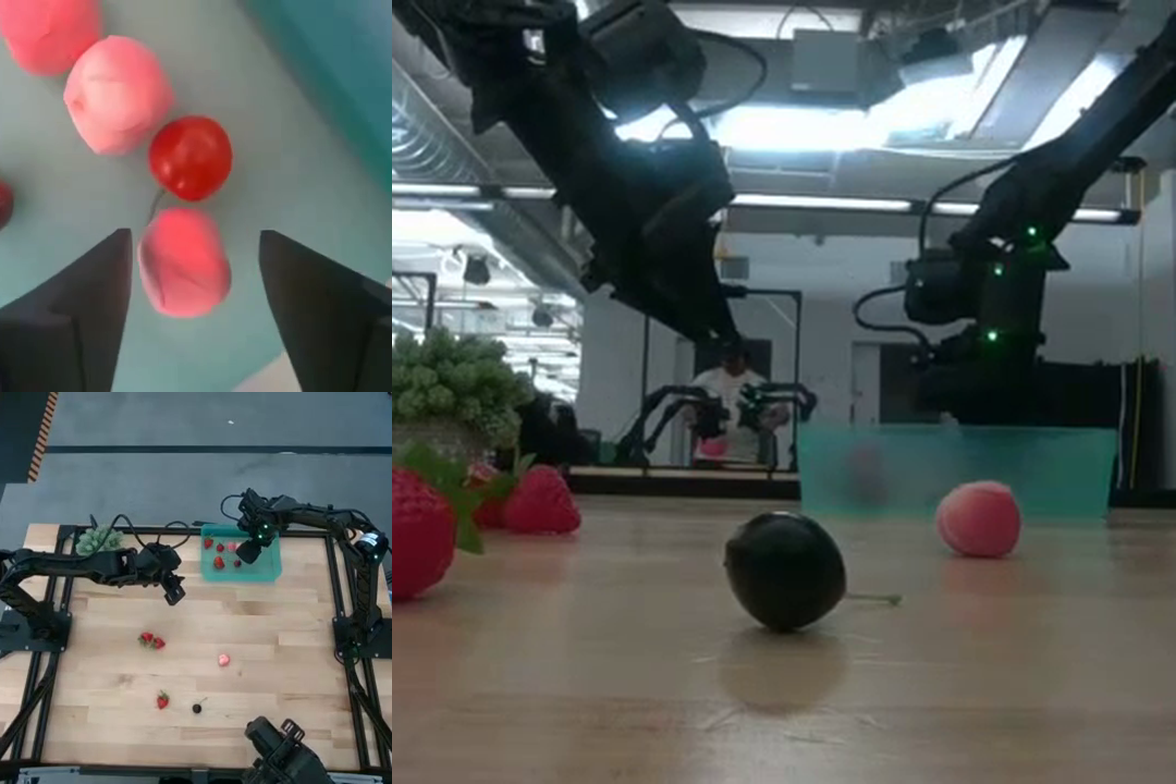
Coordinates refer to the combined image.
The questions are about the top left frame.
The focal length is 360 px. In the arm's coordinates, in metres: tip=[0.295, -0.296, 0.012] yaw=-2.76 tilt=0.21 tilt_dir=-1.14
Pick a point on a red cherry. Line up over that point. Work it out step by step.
Red cherry: at (192, 158)
Where the gripper would land: (192, 254)
Error right in the image ≈ -0.001 m
Error up in the image ≈ 0.030 m
Image right, in the arm's axes = (cos(yaw), sin(yaw)) = (cos(-2.76), sin(-2.76)) = (-0.928, -0.372)
Image up, in the arm's axes = (-sin(yaw), cos(yaw)) = (0.372, -0.928)
Move = error right × image right + error up × image up = -0.001 × (-0.928, -0.372) + 0.030 × (0.372, -0.928) = (0.012, -0.027) m
Target = tip + move = (0.295, -0.296) + (0.012, -0.027) = (0.307, -0.323) m
Length of the move = √(0.012² + (-0.027)²) = 0.030 m
Lined up before moving (within 0.02 m)? 0.030 ≥ 0.02, so no
